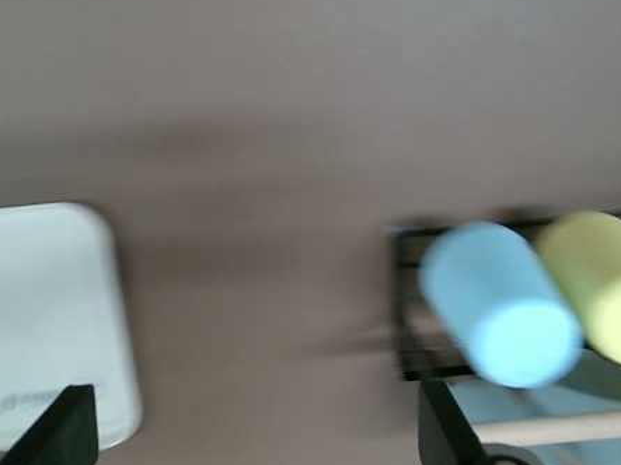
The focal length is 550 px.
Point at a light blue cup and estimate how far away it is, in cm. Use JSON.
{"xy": [488, 286], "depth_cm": 31.8}
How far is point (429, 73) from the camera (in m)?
0.416
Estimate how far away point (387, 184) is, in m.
0.434
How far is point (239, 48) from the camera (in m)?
0.407
